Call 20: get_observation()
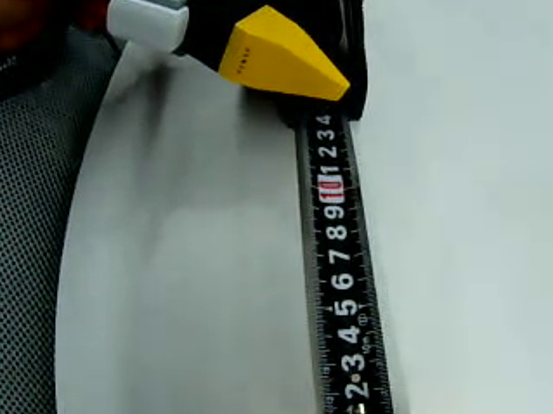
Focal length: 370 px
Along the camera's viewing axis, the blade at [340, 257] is 12.4 cm out.
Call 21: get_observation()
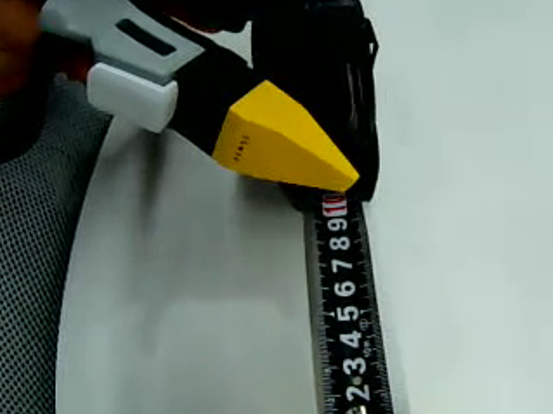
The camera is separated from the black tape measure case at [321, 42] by 12.4 cm.
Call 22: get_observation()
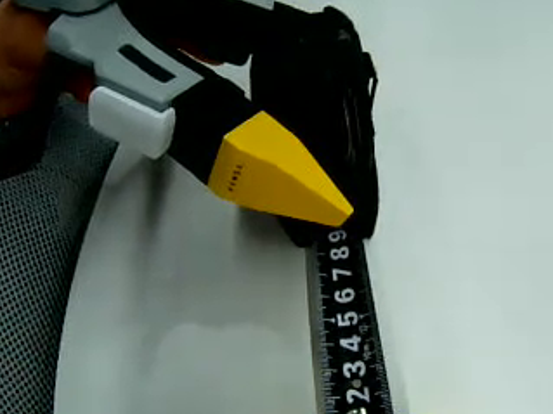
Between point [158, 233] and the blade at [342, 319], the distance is 12.3 cm.
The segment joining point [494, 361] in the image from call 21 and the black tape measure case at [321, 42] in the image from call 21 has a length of 13.8 cm.
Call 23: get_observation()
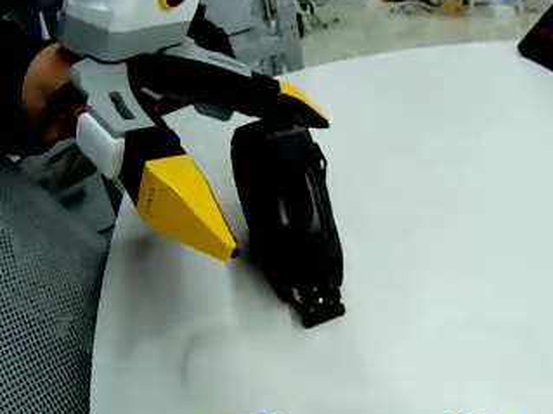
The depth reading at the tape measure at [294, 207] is 18.8 cm.
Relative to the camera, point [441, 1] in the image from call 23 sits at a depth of 316.8 cm.
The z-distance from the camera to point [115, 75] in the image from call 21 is 11.1 cm.
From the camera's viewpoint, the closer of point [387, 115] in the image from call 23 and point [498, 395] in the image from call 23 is point [498, 395] in the image from call 23.
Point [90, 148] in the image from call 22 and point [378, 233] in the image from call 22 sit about 23.2 cm from each other.
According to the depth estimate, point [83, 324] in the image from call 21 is 17.1 cm from the camera.
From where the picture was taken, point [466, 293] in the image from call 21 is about 13.1 cm away.
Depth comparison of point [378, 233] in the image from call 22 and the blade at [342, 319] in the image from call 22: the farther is point [378, 233] in the image from call 22.
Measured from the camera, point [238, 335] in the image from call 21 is 14.8 cm away.
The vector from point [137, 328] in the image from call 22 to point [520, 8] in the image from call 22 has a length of 44.9 cm.
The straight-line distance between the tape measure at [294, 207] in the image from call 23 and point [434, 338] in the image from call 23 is 9.9 cm.
